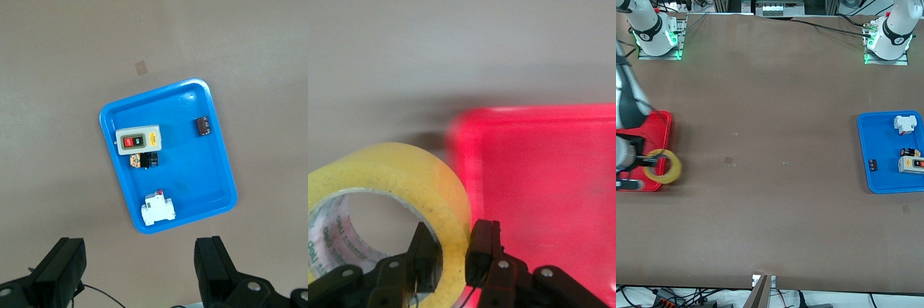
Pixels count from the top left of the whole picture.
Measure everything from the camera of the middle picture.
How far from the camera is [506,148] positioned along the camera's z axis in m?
0.282

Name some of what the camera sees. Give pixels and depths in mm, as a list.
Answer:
- red tray [574,192]: 298 mm
- tape [382,192]: 122 mm

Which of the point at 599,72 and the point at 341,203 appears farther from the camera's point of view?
the point at 599,72

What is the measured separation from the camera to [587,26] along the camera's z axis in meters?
0.246

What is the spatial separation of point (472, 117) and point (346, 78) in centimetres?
13.8

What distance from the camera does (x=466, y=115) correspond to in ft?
0.896

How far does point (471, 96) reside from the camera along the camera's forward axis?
0.877 ft

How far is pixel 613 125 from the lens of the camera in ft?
0.898

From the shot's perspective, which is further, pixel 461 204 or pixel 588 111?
pixel 588 111

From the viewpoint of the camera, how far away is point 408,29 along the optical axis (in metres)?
0.250

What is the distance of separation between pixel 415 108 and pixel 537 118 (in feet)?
0.438

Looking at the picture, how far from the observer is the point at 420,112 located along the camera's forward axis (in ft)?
0.897

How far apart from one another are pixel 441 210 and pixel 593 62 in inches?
9.28

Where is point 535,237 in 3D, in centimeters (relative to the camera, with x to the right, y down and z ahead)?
(9.5, 10.9, 31.6)

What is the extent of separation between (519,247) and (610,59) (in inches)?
9.69

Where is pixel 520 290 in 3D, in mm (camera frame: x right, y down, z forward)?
(24, 56, 99)

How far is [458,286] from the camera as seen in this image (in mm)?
133

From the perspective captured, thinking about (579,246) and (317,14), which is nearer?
(317,14)
